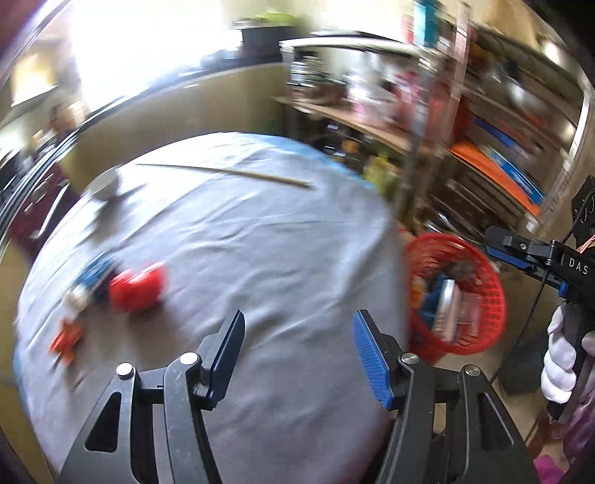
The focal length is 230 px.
Query: Is the spot at (466,195) nearer to the camera than the spot at (324,327), or the other way round?
Result: spot at (324,327)
Query: distance camera the spot at (251,241)
[cm] Just the number.
Result: 31.0
Query: If you measured from the camera, how much farther would the spot at (225,203) be than the spot at (170,352) in cm? Just the number.
Result: 14.8
Query: The spot at (304,117) is how far from the camera in cm? Just the number.
Result: 102.7
Query: Please give distance of the spot at (466,195) from the spot at (415,200). [cm] Just the number.
Result: 21.6
